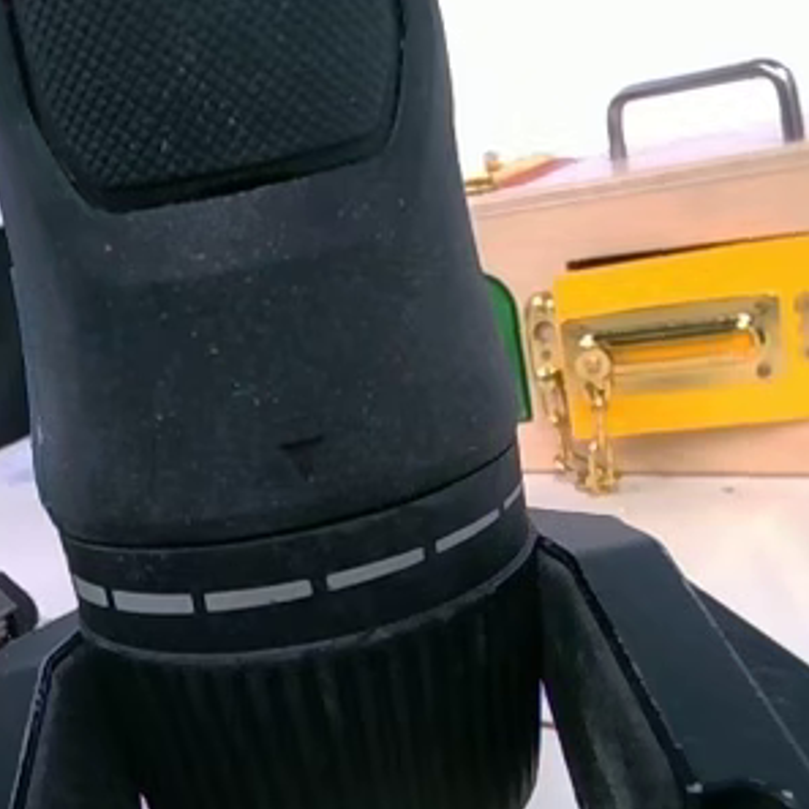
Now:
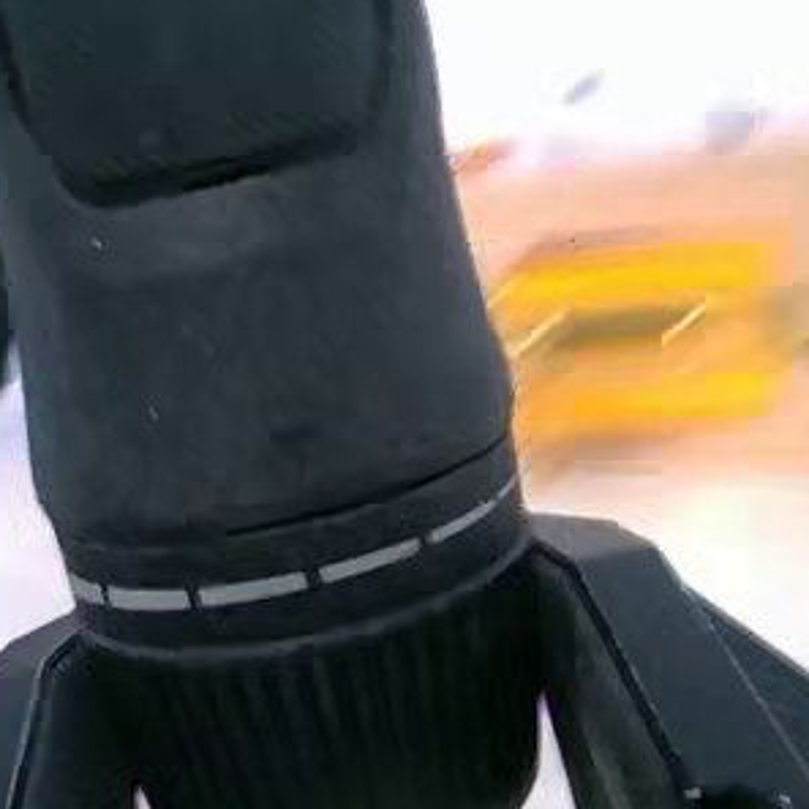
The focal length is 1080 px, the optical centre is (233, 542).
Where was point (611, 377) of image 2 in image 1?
[663, 384]
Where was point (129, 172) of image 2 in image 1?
on the gripper
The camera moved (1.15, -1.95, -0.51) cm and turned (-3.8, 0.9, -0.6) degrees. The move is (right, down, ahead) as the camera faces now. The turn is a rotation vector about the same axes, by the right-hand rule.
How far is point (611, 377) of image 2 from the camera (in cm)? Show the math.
Same point in image 1: (663, 384)
Lens distortion: small
With the camera's turn undone = (663, 384) rotated by (3.8, -0.9, 0.6) degrees = (650, 316)
Parallax in y = 316 - 377 = -61 px
Pixels from centre = 316 - 542 = -226 px
Depth = (focal length × move down - pixels from centre × move ahead) / parallax = (1080 × (-1.95) - (-226) × (-0.51)) / (-61) = (-2106 - 115.26) / (-61) = -2221.26 / (-61) = 36.4 cm
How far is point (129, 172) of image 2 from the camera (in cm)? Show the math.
Same point in image 1: it moves with the camera, so can't triangulate
Estimated depth ≈ 7.0 cm
